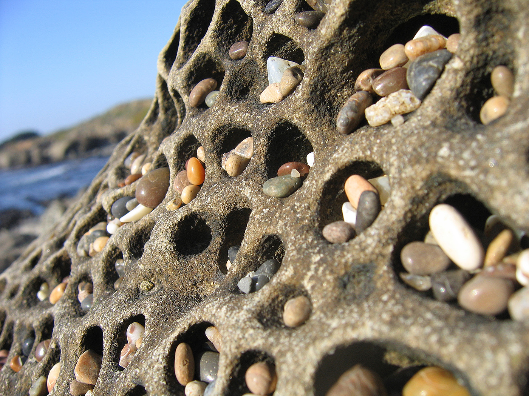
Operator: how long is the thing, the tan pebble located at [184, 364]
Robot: Approx. 2.0cm
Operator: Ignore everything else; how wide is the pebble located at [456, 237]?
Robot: Approx. 1.4cm
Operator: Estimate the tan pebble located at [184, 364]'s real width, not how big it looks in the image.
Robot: Approx. 0.9cm
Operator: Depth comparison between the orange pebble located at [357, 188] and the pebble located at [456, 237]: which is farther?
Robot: The orange pebble
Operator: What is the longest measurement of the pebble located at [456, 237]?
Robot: Approx. 2.8cm
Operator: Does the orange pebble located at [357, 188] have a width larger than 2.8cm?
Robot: No
